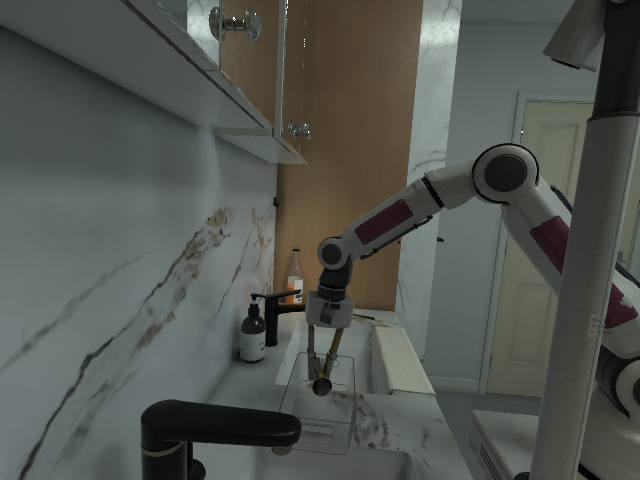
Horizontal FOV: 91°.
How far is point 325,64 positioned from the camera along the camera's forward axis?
1317mm

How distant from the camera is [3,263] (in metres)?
0.276

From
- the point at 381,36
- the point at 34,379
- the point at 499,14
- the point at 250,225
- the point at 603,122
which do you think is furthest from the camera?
the point at 499,14

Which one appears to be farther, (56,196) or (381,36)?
(381,36)

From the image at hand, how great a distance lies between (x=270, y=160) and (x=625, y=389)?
1077 millimetres

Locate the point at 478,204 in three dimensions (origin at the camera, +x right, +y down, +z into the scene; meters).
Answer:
(1.050, -0.235, 2.077)

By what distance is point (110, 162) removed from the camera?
0.395 meters

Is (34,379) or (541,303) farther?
(541,303)

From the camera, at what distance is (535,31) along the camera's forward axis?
6.311 ft

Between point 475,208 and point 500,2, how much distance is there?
3.820 ft

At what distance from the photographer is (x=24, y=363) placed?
0.301 metres

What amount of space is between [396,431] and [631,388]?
1.363ft

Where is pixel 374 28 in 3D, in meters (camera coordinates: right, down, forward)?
(0.224, -0.868, 1.287)

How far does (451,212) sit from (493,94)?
2.549 ft

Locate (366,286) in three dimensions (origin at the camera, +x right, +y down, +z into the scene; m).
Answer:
(0.212, 0.212, 1.427)

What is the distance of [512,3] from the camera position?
1752 millimetres

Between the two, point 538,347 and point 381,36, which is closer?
point 381,36

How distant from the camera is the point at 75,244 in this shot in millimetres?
350

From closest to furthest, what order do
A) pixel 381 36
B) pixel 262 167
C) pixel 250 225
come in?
pixel 250 225 < pixel 262 167 < pixel 381 36

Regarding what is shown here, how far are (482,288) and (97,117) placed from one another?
2296mm

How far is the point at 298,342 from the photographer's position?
4.104 ft

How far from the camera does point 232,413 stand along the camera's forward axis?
0.395 m

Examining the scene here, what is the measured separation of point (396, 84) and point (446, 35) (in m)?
0.268
